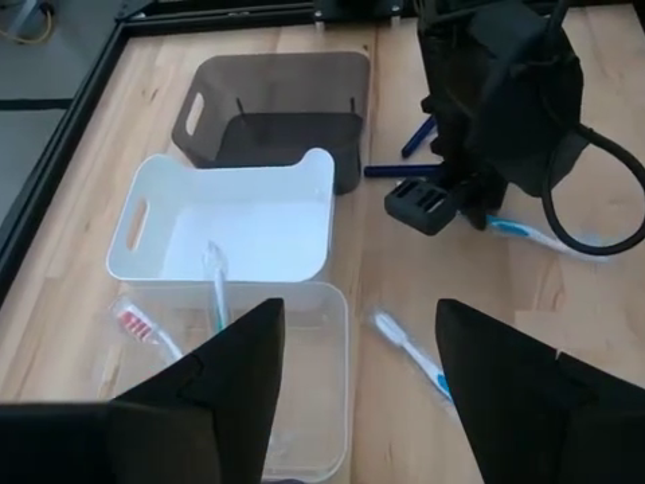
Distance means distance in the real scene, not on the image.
The distance of point x=356, y=155 from point x=440, y=67 is about 6.7 in.
The straight-line distance between point x=110, y=336 and point x=414, y=295 is 11.7 in.
Point x=356, y=155 has a depth from the camera of 17.0 in.
The picture puts point x=58, y=26 at a depth of 92.0 in.
